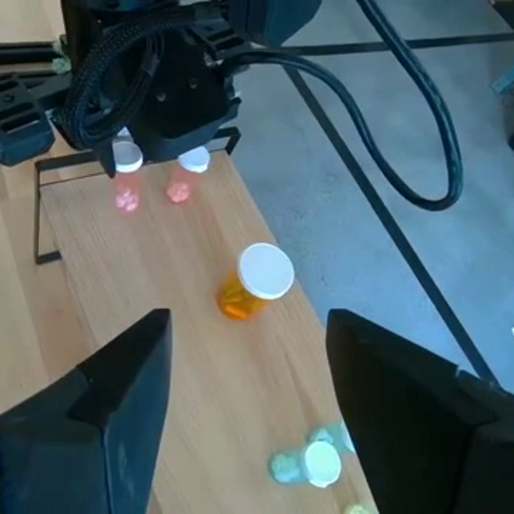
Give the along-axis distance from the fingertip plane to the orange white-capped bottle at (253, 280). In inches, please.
8.6 in
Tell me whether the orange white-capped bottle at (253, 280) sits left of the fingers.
No
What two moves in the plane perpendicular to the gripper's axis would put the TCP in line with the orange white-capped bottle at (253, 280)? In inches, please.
1.2 in right, 3.3 in down
